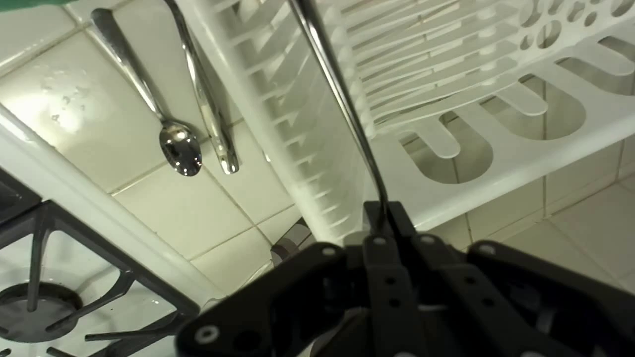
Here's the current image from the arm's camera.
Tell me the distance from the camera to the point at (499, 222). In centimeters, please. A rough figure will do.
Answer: approximately 51 centimeters
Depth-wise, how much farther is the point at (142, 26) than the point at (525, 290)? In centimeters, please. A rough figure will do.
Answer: approximately 14 centimeters
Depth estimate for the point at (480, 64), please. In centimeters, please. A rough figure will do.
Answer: approximately 30 centimeters
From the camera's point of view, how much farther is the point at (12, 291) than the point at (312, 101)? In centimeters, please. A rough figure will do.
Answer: approximately 16 centimeters
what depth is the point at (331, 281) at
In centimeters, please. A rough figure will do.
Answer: approximately 12 centimeters
